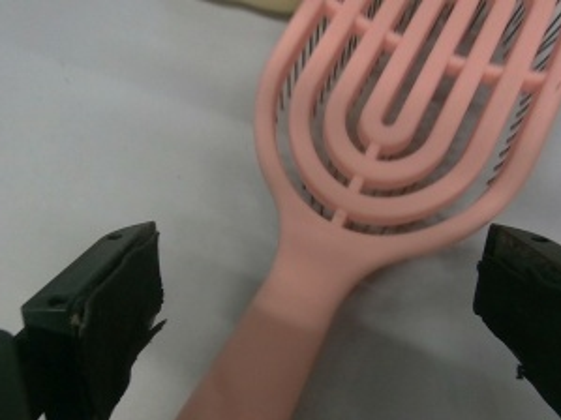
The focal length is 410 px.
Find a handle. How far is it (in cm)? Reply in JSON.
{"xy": [235, 417], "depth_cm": 9.4}
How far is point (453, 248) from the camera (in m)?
0.126
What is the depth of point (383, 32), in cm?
11.0
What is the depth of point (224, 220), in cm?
13.5
